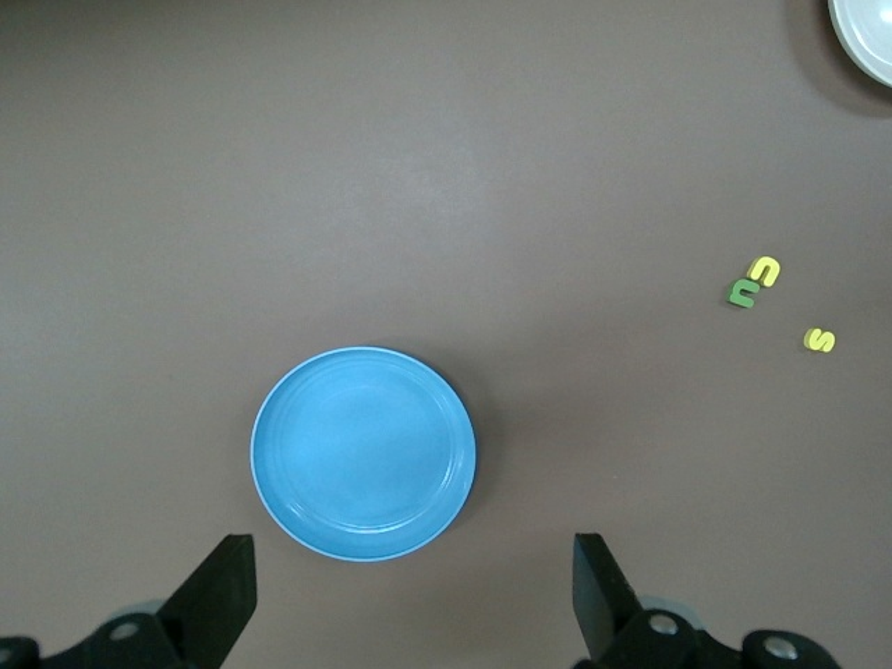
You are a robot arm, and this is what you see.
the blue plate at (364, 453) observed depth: 49 centimeters
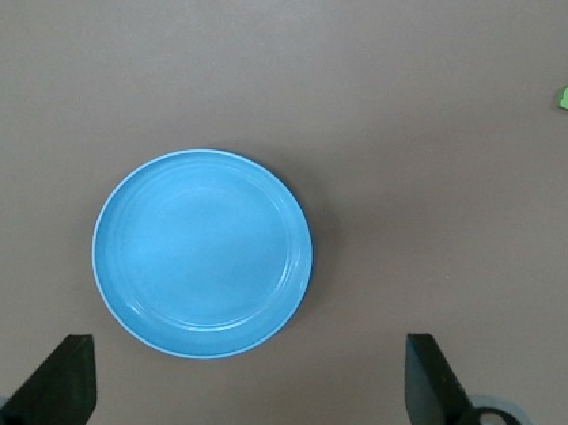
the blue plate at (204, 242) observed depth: 49 centimeters
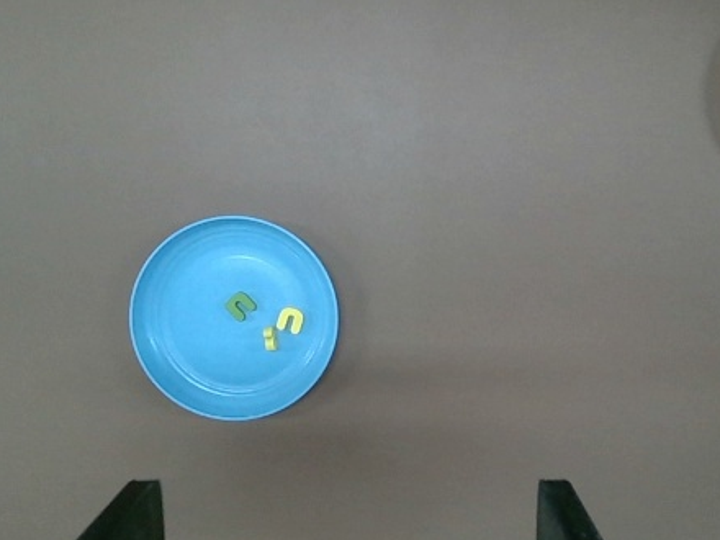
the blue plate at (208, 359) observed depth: 62 centimeters
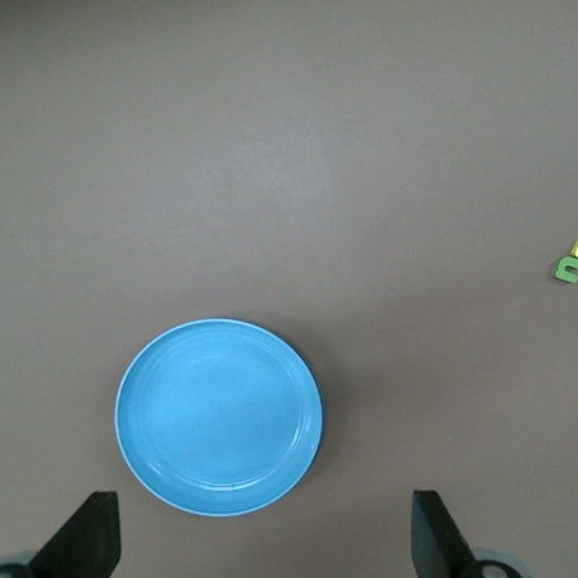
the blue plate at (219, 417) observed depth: 49 centimeters
